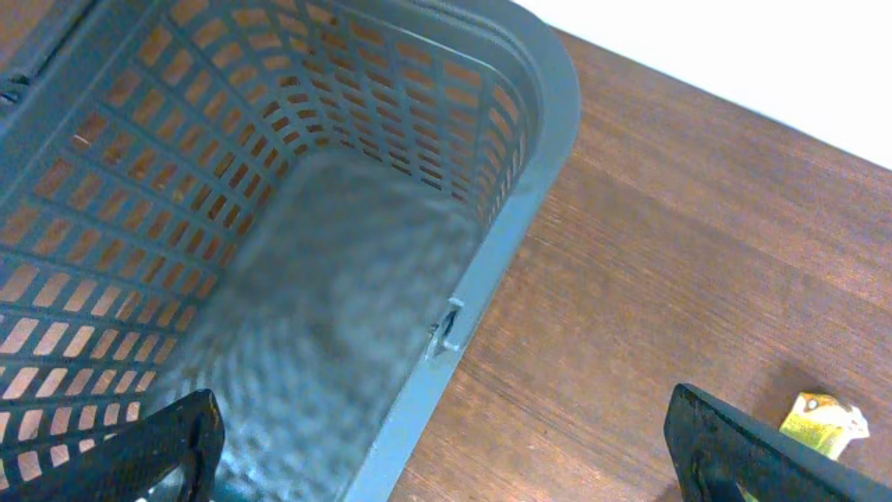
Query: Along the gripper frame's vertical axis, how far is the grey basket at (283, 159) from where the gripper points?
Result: The gripper should go 5.1 centimetres down.
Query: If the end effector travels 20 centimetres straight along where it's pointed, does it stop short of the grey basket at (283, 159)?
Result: yep
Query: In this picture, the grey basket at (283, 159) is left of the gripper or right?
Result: The grey basket at (283, 159)? left.
